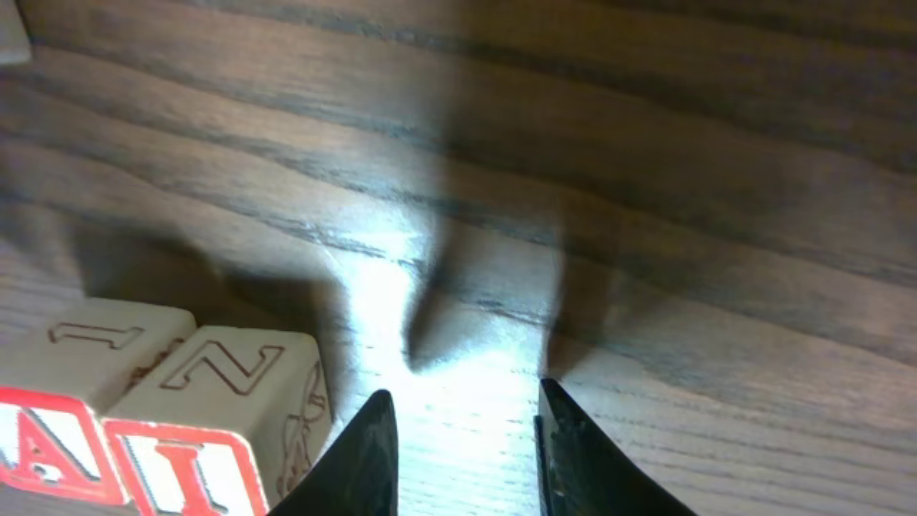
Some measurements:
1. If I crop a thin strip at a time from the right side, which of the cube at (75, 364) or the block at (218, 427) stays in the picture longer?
the cube
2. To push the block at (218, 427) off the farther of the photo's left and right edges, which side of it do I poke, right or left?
left
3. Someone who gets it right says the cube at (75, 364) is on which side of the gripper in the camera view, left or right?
left
